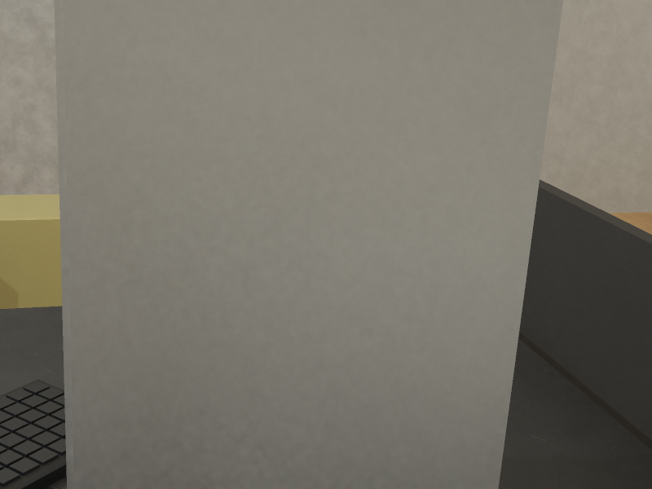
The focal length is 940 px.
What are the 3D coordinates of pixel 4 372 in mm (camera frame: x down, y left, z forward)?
(124, 312, 910)

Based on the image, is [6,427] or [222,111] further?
[6,427]

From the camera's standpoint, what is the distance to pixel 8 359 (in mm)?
937

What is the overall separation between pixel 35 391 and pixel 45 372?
0.08 m

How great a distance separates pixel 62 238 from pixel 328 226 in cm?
10.0

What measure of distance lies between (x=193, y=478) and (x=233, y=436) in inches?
0.99

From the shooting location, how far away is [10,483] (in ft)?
2.31

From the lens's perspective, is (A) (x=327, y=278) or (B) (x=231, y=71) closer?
(B) (x=231, y=71)

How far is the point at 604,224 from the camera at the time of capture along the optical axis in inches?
37.72

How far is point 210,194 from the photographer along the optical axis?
34.9cm

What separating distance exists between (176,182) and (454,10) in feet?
0.39

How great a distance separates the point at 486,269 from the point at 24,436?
0.53m

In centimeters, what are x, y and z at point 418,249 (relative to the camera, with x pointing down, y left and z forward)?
(0.2, -3.6, 36.3)

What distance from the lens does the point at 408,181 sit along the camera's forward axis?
35.4 centimetres

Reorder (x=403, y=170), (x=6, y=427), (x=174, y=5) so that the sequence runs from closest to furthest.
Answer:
(x=174, y=5) < (x=403, y=170) < (x=6, y=427)

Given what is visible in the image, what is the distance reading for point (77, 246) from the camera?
35.0cm

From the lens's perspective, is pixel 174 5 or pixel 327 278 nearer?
pixel 174 5

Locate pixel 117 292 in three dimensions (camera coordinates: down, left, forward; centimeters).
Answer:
(1.8, 7.9, 35.7)

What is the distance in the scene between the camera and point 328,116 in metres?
0.34

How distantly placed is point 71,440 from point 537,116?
8.81 inches

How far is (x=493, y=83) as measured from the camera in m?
0.35

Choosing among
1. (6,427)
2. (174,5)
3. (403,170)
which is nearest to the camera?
(174,5)

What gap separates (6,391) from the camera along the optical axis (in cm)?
87.2
